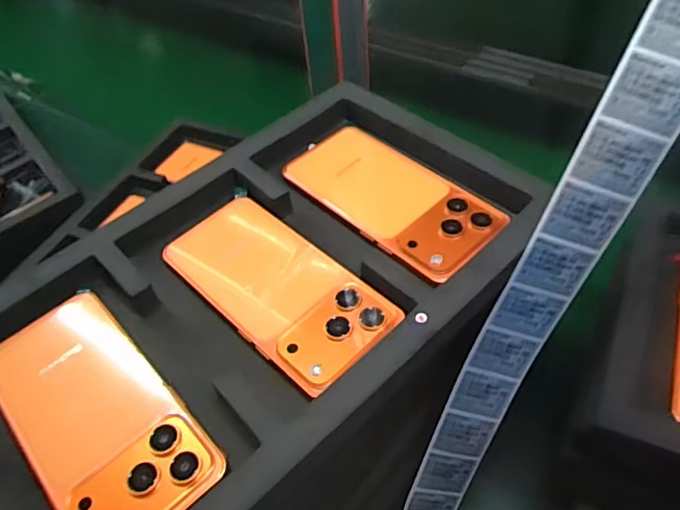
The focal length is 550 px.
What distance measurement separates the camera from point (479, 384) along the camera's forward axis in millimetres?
395

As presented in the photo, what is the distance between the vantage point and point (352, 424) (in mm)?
292

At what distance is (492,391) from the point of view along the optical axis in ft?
1.30

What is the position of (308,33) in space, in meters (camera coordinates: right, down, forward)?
(-0.029, -0.202, 0.504)

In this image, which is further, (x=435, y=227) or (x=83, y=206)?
(x=83, y=206)

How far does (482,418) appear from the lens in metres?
0.41

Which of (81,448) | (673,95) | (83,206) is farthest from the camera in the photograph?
(83,206)

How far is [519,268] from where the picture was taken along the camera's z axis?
1.146ft

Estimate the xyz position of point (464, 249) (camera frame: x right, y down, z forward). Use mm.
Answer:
(81, -3, 362)

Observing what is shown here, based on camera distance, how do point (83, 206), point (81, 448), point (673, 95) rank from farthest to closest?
point (83, 206), point (81, 448), point (673, 95)

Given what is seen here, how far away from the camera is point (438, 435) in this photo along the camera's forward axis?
1.339ft

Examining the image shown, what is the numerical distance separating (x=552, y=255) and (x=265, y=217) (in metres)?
0.19

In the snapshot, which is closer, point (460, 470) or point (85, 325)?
point (85, 325)

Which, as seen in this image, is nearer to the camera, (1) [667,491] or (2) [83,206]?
(1) [667,491]

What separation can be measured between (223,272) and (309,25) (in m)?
0.26

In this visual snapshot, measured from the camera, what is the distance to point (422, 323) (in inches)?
12.24

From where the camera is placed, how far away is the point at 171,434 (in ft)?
0.95

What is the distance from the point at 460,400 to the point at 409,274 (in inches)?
4.62

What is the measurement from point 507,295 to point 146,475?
238mm

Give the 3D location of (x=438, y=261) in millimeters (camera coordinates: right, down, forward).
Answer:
(63, 4, 354)

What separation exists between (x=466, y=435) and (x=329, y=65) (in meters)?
0.34

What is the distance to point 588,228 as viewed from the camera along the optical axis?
331mm

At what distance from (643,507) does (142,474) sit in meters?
0.35
